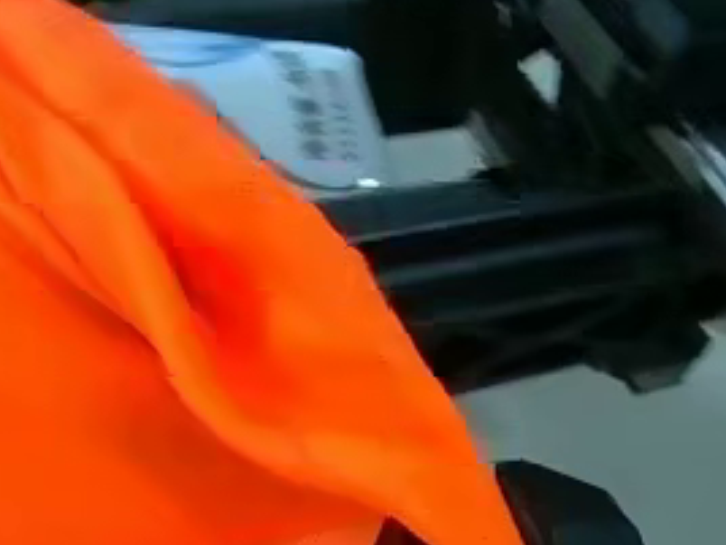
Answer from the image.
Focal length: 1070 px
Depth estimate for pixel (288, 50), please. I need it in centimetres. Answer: 14.6 centimetres.
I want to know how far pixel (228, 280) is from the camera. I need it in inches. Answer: Roughly 3.6 inches from the viewpoint.
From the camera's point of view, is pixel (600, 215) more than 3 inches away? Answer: Yes.
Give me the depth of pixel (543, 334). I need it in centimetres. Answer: The depth is 14.0 centimetres.
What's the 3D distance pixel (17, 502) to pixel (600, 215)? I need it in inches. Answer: Close to 3.0 inches.
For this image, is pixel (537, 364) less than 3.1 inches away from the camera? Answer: No.
